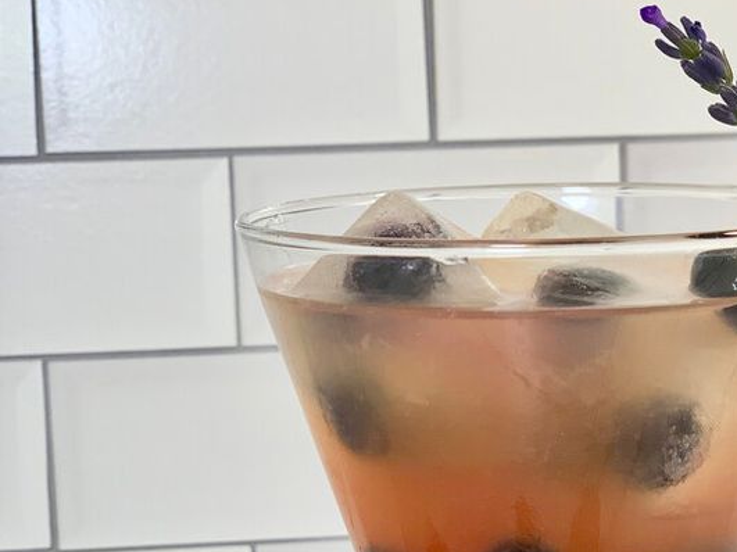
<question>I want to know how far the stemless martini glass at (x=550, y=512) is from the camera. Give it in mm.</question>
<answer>387 mm.</answer>
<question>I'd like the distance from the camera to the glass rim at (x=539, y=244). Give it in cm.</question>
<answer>36.2 cm.</answer>
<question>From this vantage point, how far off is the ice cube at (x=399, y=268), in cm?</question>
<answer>37.4 cm.</answer>
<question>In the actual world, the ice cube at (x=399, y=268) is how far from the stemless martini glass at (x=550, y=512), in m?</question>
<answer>0.045 m.</answer>
